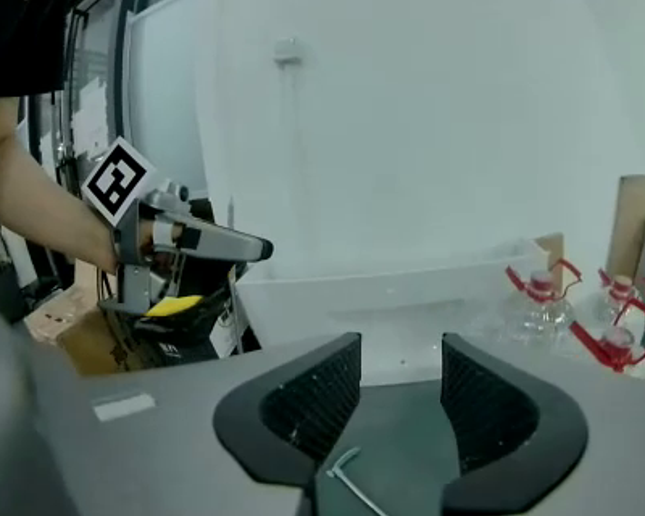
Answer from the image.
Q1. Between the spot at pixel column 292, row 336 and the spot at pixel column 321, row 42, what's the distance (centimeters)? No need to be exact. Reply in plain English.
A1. Measured point to point, the spot at pixel column 292, row 336 and the spot at pixel column 321, row 42 are 100 centimeters apart.

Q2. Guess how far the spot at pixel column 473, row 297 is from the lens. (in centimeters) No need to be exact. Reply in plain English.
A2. From the lens, the spot at pixel column 473, row 297 is about 66 centimeters away.

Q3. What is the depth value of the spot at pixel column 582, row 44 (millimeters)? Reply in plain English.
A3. Measured from the camera, the spot at pixel column 582, row 44 is 332 millimeters away.

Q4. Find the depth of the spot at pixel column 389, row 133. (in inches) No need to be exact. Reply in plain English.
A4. The range from the camera to the spot at pixel column 389, row 133 is 27 inches.

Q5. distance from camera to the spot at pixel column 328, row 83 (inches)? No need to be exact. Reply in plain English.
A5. Measured from the camera, the spot at pixel column 328, row 83 is 27 inches away.

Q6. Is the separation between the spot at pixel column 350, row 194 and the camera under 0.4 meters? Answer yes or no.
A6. no

